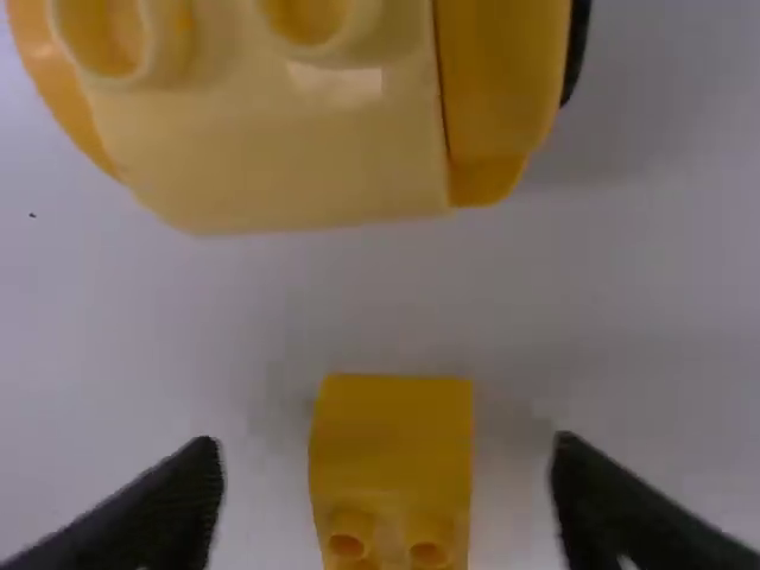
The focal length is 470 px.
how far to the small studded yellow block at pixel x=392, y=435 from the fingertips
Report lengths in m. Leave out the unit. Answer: 0.015
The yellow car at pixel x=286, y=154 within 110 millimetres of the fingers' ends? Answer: yes
